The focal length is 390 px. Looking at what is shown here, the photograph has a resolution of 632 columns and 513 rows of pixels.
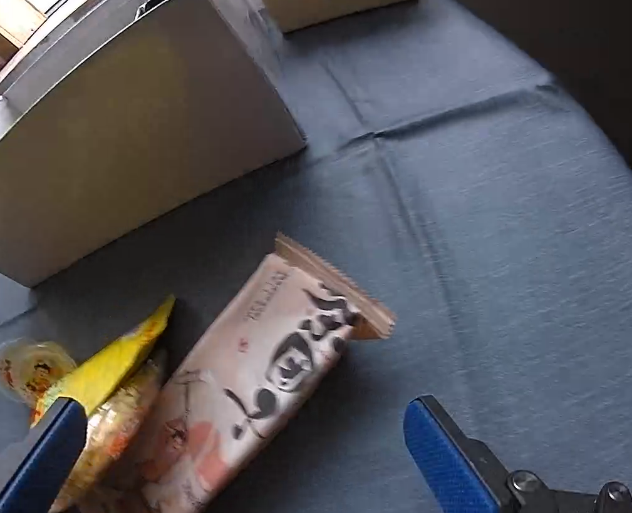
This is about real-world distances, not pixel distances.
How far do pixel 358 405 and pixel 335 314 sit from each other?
41 millimetres

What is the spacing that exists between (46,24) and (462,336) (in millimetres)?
848

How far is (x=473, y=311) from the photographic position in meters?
0.15

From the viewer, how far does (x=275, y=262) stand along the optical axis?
16.5 cm

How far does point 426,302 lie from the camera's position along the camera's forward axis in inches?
6.27

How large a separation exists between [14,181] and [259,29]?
211 mm

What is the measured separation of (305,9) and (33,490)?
1.199 feet

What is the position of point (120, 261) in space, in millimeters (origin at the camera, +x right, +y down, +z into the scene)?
(-137, 2, 248)

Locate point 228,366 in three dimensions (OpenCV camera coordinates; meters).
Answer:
(-0.035, 0.045, 0.150)

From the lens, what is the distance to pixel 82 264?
0.871ft

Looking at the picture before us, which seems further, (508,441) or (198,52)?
(198,52)

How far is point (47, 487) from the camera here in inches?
2.47

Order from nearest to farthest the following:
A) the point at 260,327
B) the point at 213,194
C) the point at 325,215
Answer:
the point at 260,327, the point at 325,215, the point at 213,194

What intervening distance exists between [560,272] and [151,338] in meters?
0.19

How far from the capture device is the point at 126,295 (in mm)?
228

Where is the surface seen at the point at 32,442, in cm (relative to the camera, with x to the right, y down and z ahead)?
(-6.6, 4.4, 6.6)

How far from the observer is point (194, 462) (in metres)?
0.13

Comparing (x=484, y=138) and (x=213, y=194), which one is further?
(x=213, y=194)

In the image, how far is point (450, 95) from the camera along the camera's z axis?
0.21 metres

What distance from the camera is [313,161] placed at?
0.731ft

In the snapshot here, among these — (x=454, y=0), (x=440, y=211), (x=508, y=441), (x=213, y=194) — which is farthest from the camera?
(x=454, y=0)

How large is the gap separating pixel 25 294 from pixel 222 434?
0.925 feet

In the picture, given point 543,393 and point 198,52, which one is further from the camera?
point 198,52
